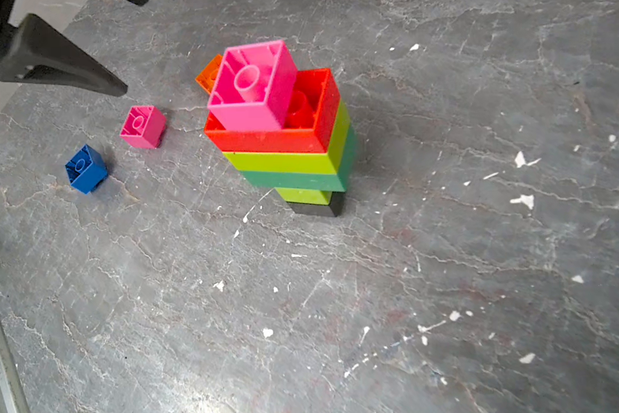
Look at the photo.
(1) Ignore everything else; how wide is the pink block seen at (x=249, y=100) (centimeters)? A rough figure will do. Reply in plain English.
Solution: The physical width of the pink block seen at (x=249, y=100) comes out to 4 cm.
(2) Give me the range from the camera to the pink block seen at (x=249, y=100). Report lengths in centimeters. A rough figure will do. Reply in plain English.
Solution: The pink block seen at (x=249, y=100) is at a depth of 18 cm.
